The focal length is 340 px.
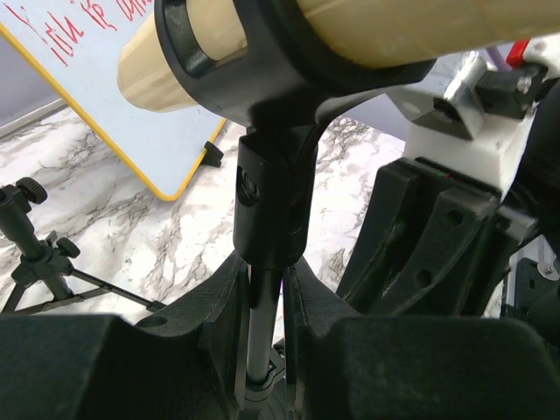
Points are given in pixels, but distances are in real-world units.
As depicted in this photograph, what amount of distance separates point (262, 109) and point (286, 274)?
0.055 metres

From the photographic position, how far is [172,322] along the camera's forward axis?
0.071m

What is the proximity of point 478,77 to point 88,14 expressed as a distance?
15.93 inches

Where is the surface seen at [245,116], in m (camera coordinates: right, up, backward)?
(-0.009, 0.024, -0.083)

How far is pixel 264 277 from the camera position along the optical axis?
0.114 meters

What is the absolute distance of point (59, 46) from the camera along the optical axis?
13.18 inches

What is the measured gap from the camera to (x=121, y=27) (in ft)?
1.322

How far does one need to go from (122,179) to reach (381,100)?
0.462 m

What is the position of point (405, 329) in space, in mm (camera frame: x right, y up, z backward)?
(12, -11, -33)

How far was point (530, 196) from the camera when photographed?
20.6 centimetres

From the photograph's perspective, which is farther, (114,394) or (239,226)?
(239,226)

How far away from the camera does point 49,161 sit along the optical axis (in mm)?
475

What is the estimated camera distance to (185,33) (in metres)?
0.075

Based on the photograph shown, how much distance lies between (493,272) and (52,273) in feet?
1.084

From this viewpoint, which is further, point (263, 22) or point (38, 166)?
point (38, 166)

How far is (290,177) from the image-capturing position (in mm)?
90

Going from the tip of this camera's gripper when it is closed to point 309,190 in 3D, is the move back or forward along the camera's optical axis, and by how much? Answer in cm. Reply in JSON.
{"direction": "back", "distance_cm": 5.1}

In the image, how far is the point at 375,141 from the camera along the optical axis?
0.620 meters

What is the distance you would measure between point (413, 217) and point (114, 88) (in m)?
0.356

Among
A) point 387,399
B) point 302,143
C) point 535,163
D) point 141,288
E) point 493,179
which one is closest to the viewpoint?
point 387,399

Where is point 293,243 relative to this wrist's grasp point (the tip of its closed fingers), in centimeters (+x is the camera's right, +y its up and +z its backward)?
(1.0, 1.0, 4.4)

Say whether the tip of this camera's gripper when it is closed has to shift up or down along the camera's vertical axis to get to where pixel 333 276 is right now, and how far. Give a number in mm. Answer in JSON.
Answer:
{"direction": "down", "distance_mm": 57}

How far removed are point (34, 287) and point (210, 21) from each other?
399 millimetres

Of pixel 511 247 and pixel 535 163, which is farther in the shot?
pixel 535 163

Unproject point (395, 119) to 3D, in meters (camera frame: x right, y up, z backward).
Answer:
(0.210, 0.177, -0.636)

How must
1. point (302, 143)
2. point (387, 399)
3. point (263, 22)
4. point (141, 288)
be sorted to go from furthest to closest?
point (141, 288)
point (302, 143)
point (263, 22)
point (387, 399)

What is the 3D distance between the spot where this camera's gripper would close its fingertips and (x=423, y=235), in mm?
78
